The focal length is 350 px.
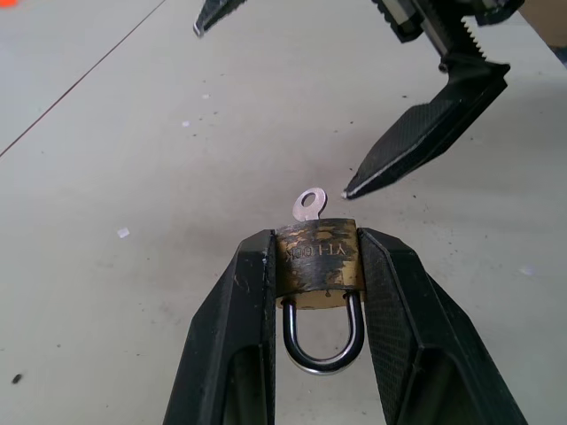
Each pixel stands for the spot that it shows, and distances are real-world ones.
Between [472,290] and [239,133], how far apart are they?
0.152m

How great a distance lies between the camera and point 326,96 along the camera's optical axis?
9.61 inches

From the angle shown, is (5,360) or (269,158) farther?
(269,158)

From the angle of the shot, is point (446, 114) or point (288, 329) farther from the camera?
point (446, 114)

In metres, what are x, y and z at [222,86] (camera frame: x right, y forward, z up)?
(-0.044, 0.253, 0.093)

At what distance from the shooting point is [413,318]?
6.1 centimetres

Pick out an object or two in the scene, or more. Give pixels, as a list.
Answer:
- key (309, 204)

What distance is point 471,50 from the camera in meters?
0.132

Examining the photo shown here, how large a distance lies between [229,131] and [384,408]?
7.10 inches

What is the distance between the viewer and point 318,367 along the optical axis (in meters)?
0.077

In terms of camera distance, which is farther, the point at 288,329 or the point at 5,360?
the point at 5,360

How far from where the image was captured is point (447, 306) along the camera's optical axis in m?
0.065

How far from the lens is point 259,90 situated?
0.818 ft

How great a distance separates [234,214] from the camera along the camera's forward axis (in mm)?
173

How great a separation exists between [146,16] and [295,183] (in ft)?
0.907

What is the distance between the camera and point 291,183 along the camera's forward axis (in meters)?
0.188

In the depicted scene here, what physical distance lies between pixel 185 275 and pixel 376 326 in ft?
0.312

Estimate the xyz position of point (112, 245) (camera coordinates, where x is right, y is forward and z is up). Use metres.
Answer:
(-0.079, 0.160, -0.015)
